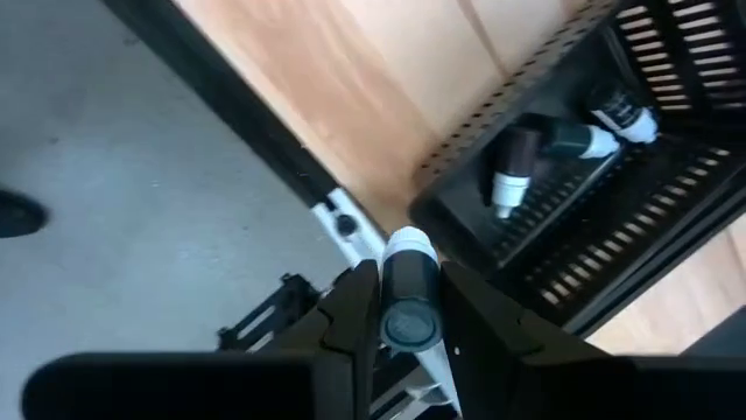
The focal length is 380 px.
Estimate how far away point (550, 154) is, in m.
0.21
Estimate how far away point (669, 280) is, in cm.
27.5
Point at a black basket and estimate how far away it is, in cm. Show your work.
Location: (612, 219)
Edge pixels: (527, 63), (702, 242)
Apparent size = sqrt((702 - 527)**2 + (242 - 63)**2) = 250 px
Physical size ~ 12.9 cm
Distance from the camera = focal length * physical size / apparent size = 380 * 12.9 / 250 = 19.6 cm
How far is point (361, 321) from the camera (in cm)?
7.0
